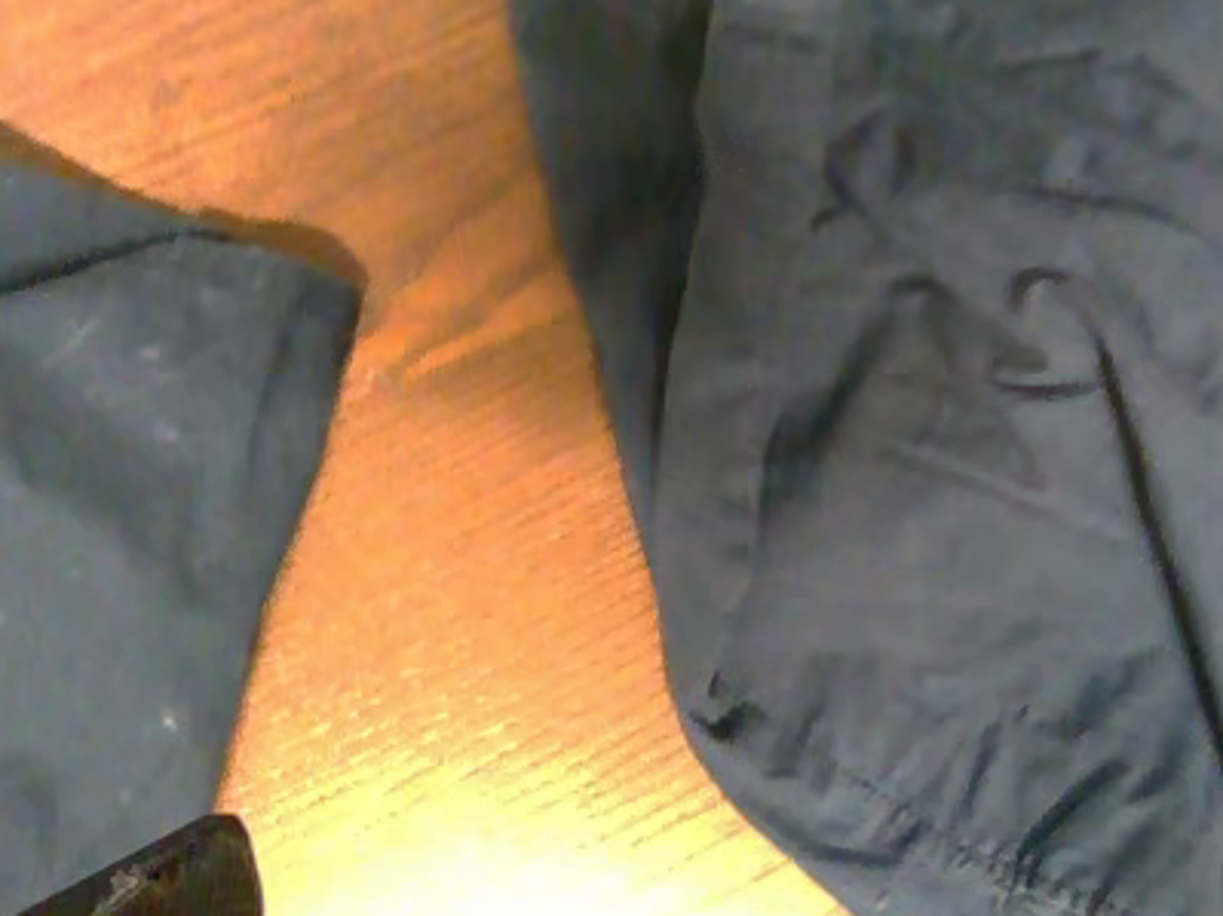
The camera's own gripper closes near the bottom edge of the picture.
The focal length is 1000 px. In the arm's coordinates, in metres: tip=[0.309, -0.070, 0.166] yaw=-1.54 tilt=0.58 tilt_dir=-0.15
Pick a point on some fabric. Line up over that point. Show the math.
Fabric: pixel (1160, 304)
Where the gripper would land: (663, 747)
Offset right in the image ≈ 0.123 m
Offset up in the image ≈ 0.113 m
Image right, in the arm's axes = (cos(yaw), sin(yaw)) = (cos(-1.54), sin(-1.54)) = (0.031, -1.000)
Image up, in the arm's axes = (-sin(yaw), cos(yaw)) = (1.000, 0.031)
Move = offset right × image right + offset up × image up = 0.123 × (0.031, -1.000) + 0.113 × (1.000, 0.031) = (0.117, -0.119) m
New position = tip + move = (0.309, -0.070) + (0.117, -0.119) = (0.426, -0.189) m
Distance to move = √(0.117² + (-0.119)²) = 0.167 m
Lined up to begin with (within 0.02 m)? 0.167 ≥ 0.02, so no
